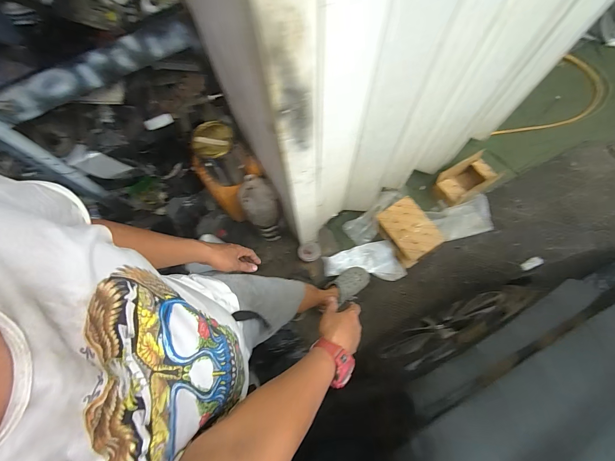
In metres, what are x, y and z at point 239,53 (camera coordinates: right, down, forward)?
(-0.205, -0.534, 0.877)

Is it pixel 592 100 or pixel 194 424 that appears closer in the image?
pixel 194 424

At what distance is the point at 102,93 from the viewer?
94.0 centimetres

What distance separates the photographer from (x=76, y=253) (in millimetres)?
253

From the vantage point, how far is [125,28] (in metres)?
0.808

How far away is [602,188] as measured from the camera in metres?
1.548

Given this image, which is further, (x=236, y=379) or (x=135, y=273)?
(x=236, y=379)

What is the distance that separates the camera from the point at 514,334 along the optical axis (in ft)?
2.199

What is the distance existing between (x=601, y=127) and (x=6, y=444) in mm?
2505

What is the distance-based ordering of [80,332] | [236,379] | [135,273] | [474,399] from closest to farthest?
[80,332] < [135,273] < [236,379] < [474,399]

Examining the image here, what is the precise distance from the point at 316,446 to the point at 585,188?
1.828m

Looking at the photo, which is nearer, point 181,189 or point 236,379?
point 236,379

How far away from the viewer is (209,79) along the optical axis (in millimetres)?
1091

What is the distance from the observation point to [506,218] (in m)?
1.522

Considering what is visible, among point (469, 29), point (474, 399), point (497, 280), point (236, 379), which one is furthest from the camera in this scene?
point (497, 280)

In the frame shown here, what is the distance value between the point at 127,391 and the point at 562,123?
2323 millimetres

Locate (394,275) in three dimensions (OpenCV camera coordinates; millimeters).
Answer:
(430, 224, 1445)

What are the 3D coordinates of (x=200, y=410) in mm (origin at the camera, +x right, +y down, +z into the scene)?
(-126, 213, 345)

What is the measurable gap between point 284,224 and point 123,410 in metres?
1.158

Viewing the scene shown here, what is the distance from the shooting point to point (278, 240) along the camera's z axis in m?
1.522

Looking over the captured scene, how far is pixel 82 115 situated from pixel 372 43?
3.231 ft

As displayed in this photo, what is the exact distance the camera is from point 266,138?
115.8cm

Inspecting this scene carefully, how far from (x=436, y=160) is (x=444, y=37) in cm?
85.4
